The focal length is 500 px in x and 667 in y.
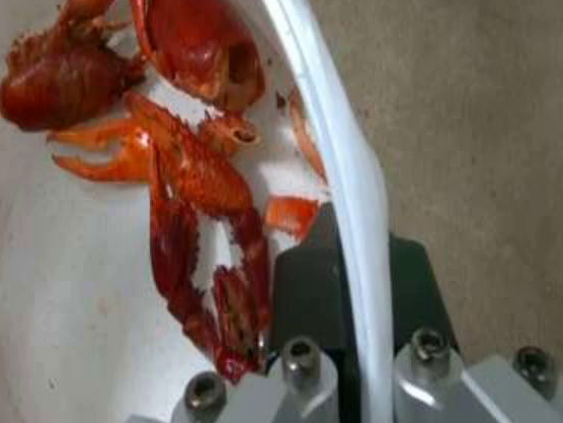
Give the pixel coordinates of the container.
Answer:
(342, 153)

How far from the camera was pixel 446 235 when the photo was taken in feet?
2.42

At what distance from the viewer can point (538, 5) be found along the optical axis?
0.67 meters

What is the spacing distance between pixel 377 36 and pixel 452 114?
153mm

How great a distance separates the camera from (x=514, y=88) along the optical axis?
2.266 ft

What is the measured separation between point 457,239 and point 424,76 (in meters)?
0.19

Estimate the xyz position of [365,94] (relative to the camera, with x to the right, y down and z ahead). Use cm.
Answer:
(13.5, -14.0, 79.0)

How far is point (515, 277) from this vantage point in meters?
0.69

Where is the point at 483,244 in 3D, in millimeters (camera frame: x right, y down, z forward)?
(296, 37, 715)

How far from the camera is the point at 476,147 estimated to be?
0.72 m

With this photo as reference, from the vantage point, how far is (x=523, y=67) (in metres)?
0.69

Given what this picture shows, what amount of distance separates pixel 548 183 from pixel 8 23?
0.68 metres

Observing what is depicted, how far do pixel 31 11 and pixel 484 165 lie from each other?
653mm

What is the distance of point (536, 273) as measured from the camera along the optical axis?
2.243 feet

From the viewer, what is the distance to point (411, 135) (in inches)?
29.90
